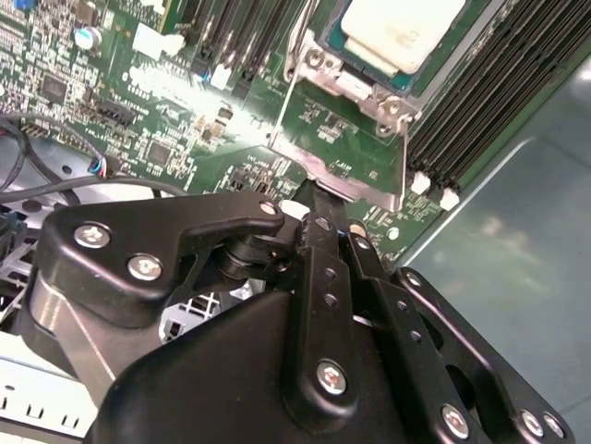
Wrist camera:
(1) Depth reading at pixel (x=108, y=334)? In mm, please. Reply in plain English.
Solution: About 65 millimeters from the camera.
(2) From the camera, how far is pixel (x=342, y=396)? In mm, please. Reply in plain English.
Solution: Roughly 60 millimeters from the viewpoint.
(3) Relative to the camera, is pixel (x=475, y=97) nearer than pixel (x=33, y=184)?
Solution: Yes.
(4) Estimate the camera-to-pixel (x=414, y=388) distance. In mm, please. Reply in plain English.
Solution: 69 millimeters.
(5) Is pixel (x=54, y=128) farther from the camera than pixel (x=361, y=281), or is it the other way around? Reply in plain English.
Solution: Probably pixel (x=54, y=128).
